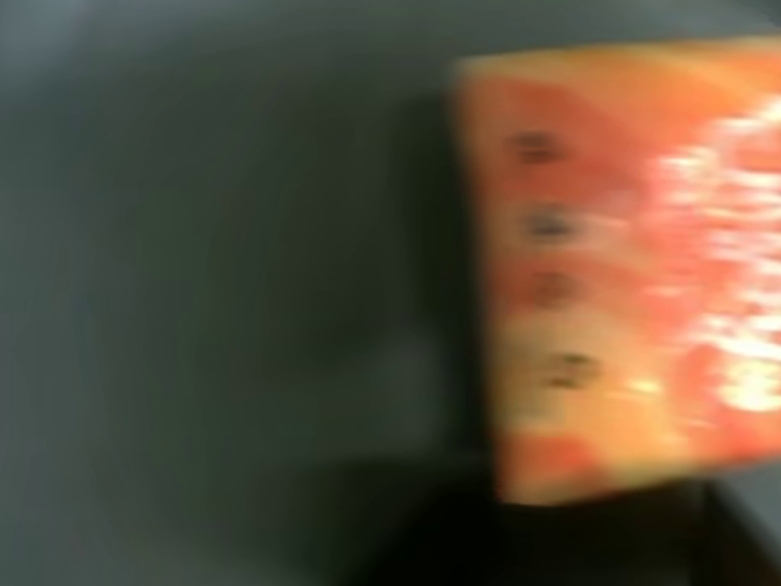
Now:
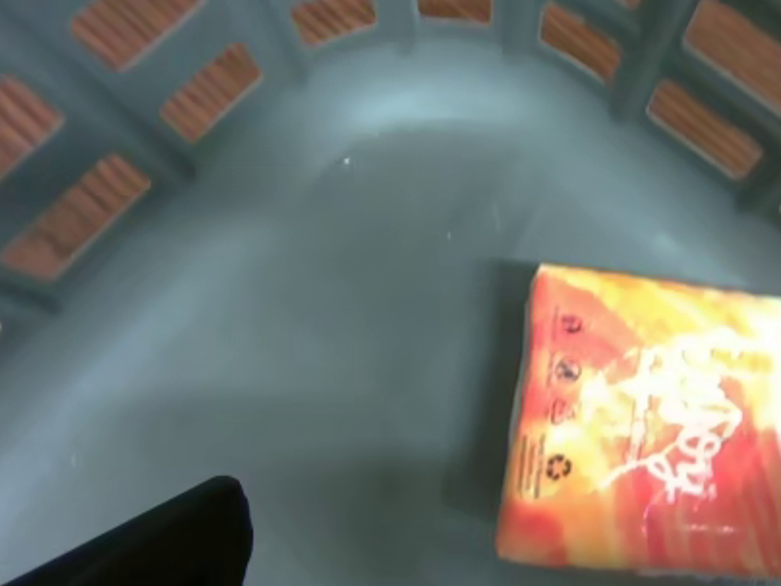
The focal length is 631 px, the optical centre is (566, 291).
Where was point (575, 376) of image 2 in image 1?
moved
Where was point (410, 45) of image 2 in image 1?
out of view
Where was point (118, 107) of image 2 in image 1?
out of view
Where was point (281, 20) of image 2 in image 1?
out of view
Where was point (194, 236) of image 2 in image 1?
out of view
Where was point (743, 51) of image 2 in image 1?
out of view
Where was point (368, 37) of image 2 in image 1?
out of view
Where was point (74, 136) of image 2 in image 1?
out of view
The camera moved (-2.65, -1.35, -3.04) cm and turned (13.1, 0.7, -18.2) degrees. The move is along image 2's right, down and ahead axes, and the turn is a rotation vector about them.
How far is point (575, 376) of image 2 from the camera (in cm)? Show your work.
Match in image 1: it moved, so can't triangulate
Depth ~ 10.6 cm
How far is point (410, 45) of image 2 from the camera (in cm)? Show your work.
Match in image 1: out of view, so can't triangulate
Depth ~ 14.9 cm
